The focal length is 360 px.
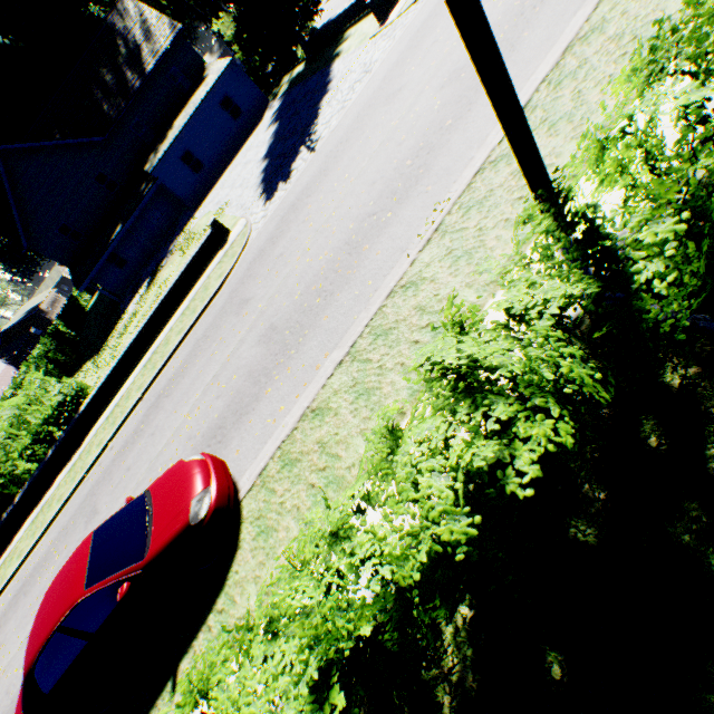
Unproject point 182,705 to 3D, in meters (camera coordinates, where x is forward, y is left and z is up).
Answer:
(2.81, 1.37, -2.74)

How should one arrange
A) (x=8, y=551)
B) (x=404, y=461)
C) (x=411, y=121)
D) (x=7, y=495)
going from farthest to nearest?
(x=7, y=495) > (x=8, y=551) > (x=411, y=121) > (x=404, y=461)

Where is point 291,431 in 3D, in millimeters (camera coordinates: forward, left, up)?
(6367, 1164, -1323)

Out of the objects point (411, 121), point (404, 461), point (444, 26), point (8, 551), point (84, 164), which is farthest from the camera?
point (84, 164)

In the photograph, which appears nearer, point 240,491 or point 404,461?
point 404,461

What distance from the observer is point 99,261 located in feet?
85.8

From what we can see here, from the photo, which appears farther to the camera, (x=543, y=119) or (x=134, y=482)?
(x=134, y=482)

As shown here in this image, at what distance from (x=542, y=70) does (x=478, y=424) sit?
25.6 feet

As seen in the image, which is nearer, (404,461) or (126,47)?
(404,461)

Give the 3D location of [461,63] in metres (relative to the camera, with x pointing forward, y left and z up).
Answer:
(9.06, -2.65, 7.46)

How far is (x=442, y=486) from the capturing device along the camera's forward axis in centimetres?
229

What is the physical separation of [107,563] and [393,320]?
598 centimetres

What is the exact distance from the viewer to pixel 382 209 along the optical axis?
8219mm

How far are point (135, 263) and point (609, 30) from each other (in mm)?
35107

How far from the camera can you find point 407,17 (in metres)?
13.9

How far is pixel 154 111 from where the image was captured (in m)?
28.5

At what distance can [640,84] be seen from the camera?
9.91 ft

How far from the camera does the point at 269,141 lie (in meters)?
20.6

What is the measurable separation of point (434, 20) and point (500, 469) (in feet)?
50.1

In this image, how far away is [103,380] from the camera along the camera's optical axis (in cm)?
1568

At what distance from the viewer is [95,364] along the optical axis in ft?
77.8

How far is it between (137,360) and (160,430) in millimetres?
6941

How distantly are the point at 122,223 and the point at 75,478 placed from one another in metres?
20.1
